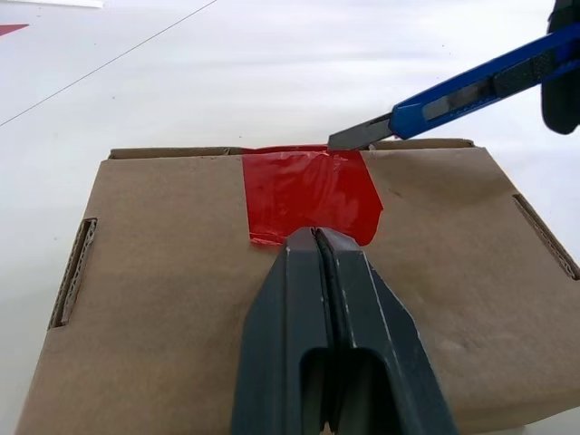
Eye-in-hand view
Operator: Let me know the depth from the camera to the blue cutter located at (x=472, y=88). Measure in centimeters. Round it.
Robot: approximately 13 centimetres
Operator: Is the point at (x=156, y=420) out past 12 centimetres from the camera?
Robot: no
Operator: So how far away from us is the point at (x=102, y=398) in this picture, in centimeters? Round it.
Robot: approximately 8 centimetres
